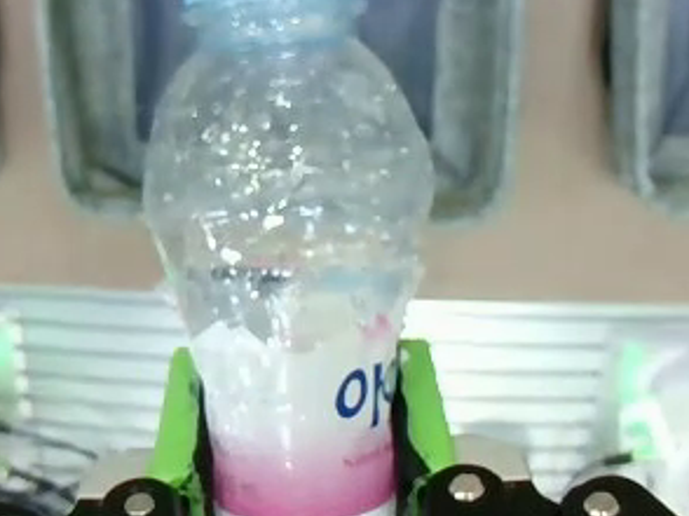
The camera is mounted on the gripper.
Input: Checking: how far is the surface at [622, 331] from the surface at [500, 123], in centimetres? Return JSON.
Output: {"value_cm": 36.8}
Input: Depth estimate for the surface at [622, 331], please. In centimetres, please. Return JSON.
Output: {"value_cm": 79.8}
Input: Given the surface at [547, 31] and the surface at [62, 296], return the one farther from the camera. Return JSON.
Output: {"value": "surface at [62, 296]"}
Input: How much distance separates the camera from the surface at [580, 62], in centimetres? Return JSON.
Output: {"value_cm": 56.2}
